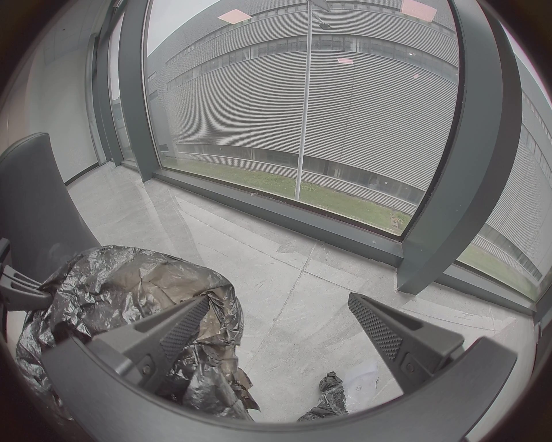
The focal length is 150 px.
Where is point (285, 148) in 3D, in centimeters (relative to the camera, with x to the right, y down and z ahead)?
(3.3, -22.8, 43.3)

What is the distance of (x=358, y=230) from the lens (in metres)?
0.407

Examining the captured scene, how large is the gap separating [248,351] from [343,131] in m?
0.538

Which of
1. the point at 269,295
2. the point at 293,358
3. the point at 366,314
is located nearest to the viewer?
the point at 366,314

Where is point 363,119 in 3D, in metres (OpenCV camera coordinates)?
(0.218, -0.253, 0.287)

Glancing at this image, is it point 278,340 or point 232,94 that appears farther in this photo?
point 232,94

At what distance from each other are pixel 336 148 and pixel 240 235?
0.376m

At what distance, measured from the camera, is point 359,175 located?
368 mm

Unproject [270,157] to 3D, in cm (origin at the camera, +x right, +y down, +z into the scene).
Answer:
(-1.5, -21.6, 47.5)

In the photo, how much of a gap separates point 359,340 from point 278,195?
0.473 meters

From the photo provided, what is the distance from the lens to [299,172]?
45.5 centimetres

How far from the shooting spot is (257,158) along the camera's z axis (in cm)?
50.0

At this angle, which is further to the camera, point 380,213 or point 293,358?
point 380,213

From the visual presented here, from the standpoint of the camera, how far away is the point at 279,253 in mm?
402

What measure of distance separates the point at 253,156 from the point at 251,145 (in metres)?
0.040

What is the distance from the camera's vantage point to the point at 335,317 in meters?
0.271

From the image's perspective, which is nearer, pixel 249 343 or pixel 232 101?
pixel 249 343

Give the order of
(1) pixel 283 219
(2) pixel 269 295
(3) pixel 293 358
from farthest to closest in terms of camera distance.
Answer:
(1) pixel 283 219, (2) pixel 269 295, (3) pixel 293 358

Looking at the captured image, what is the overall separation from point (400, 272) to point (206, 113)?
0.859m

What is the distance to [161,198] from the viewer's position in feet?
2.041

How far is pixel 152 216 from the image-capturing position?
519 mm

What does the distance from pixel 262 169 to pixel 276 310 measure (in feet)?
1.440

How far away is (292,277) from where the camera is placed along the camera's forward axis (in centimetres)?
34.8
